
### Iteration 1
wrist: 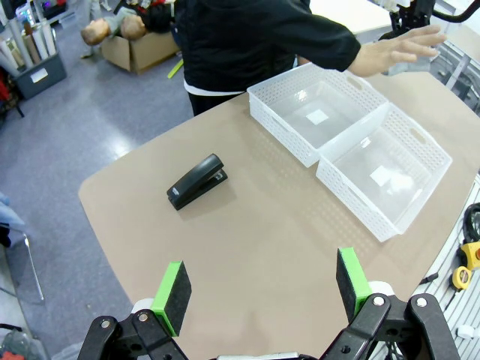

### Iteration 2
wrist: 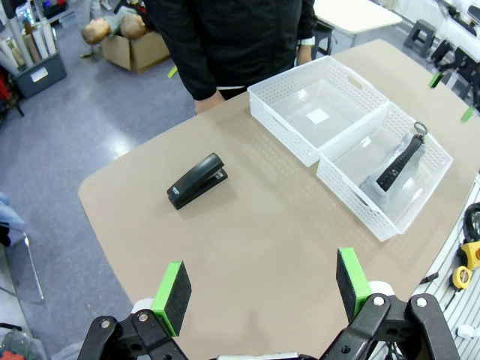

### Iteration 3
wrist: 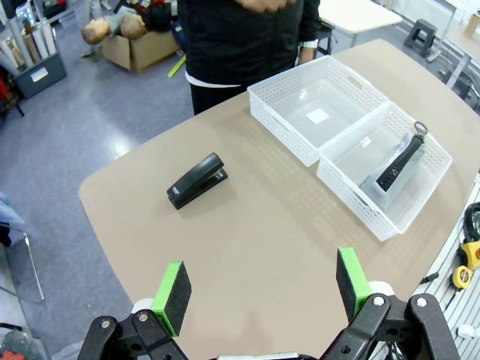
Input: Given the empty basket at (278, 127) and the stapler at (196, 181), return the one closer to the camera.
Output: stapler
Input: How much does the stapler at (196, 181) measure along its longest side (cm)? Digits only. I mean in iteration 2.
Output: 11.6
